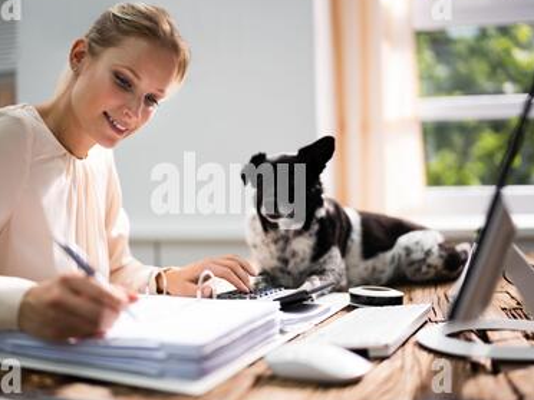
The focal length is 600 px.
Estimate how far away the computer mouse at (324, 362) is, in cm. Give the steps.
Opposite edges: (265, 357), (371, 367)
Physical span ≈ 10.5 cm
Span in pixels = √((371 - 265)² + (367 - 357)²) = 106 px
Distance = focal length · physical span / span in pixels = 600 · 10.5 / 106 = 59.4 cm
